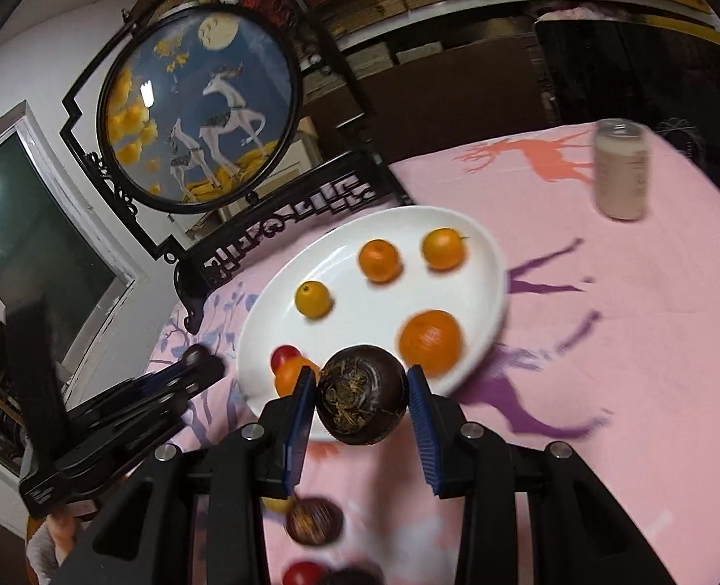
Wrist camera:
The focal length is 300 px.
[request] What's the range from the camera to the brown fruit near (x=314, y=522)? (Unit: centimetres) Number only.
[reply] 14.7
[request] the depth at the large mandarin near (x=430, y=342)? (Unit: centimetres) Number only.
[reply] 18.5
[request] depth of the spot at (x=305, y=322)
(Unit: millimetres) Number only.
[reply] 307
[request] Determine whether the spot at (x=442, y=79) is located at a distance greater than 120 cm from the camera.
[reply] Nope
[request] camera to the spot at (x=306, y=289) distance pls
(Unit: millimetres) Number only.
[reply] 285
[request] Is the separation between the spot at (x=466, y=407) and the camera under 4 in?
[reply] Nope
